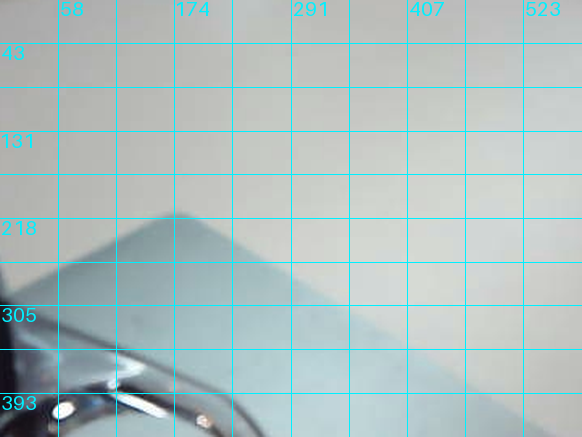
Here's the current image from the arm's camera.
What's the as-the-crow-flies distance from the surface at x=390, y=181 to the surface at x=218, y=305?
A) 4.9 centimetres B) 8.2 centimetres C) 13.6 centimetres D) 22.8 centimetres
C
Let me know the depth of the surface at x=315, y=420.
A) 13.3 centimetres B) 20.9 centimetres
B
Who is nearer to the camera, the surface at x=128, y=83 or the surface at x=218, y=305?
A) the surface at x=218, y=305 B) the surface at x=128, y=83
A
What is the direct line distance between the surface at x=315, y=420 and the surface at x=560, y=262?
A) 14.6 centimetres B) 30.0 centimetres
A
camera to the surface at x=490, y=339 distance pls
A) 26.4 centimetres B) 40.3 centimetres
A
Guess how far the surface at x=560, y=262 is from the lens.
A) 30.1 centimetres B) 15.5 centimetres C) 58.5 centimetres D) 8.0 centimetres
A
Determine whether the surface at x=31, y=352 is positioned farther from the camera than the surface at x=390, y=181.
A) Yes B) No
B
